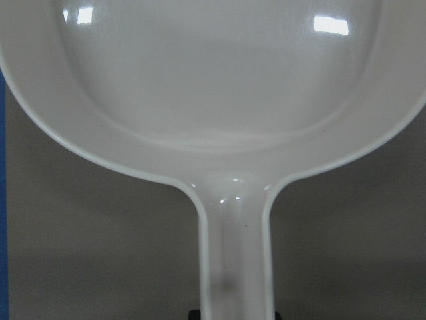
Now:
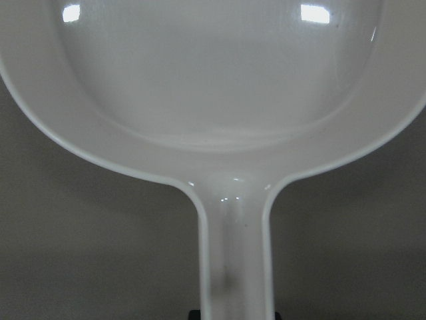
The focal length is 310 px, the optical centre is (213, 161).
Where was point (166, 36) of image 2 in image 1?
[216, 19]
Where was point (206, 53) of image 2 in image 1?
[253, 36]
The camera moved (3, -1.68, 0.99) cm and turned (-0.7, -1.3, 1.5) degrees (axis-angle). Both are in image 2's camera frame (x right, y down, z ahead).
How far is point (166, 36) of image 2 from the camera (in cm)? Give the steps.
In image 1: (216, 19)
Lens distortion: small
Without the rotation = (216, 19) rotated by (0.7, 1.3, -1.5) degrees = (219, 14)
Disparity in x = 219 − 166 = 53 px
Pixels from centre = 219 − 213 = 6 px
Depth = (focal length × move right − pixels from centre × move ahead) / disparity = (310 × 3 − 6 × 0.99) / 53 = (930 − 5.94) / 53 = 924.06 / 53 = 17.4 cm
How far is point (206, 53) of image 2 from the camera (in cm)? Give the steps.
In image 1: (253, 36)
Lens distortion: small
Without the rotation = (253, 36) rotated by (0.7, 1.3, -1.5) degrees = (257, 30)
Disparity in x = 257 − 206 = 51 px
Pixels from centre = 257 − 213 = 44 px
Depth = (focal length × move right − pixels from centre × move ahead) / disparity = (310 × 3 − 44 × 0.99) / 51 = (930 − 43.56) / 51 = 886.44 / 51 = 17.4 cm
